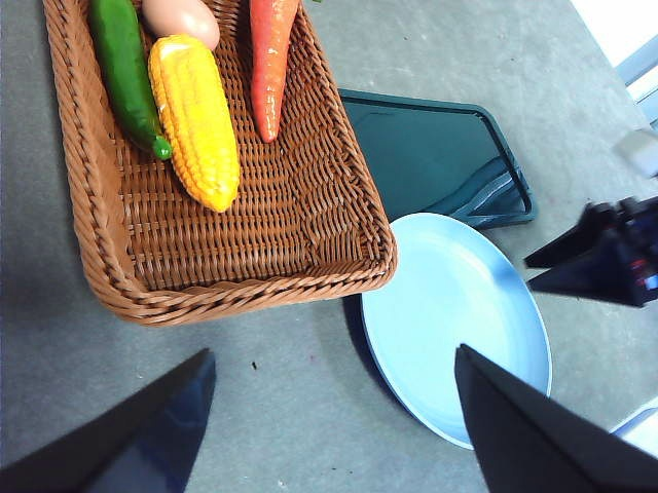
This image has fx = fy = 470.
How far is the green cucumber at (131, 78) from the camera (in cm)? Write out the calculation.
True size ≈ 2.7 cm
Edge pixels: (106, 85), (147, 75)
Apparent size = √((147 − 106)² + (85 − 75)²) = 42 px
Distance = focal length × true size ÷ apparent size = 470 × 2.7 ÷ 42 = 30.2 cm
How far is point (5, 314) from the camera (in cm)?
25.6
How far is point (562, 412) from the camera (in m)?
0.086
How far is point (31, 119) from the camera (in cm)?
31.1
